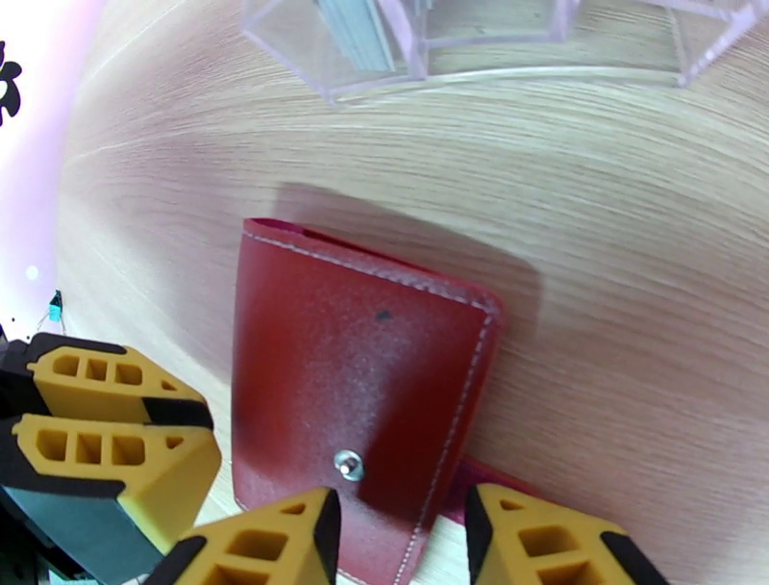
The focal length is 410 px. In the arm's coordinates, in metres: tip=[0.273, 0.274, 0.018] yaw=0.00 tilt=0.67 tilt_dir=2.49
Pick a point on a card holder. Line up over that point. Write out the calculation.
Card holder: at (364, 348)
Where the gripper would land: (409, 501)
Error right in the picture ≈ -0.009 m
Error up in the picture ≈ 0.039 m
Picture right, in the arm's axes = (cos(yaw), sin(yaw)) = (cos(0.00), sin(0.00)) = (1.000, 0.000)
Picture up, in the arm's axes = (-sin(yaw), cos(yaw)) = (0.000, 1.000)
Move = error right * picture right + error up * picture up = -0.009 * (1.000, 0.000) + 0.039 * (0.000, 1.000) = (-0.009, 0.039) m
Goal = tip + move = (0.273, 0.274) + (-0.009, 0.039) = (0.264, 0.313) m
Distance to move = sqrt((-0.009)^2 + 0.039^2) = 0.040 m
Lined up before the move (within 0.02 m)? 0.040 >= 0.02, so no
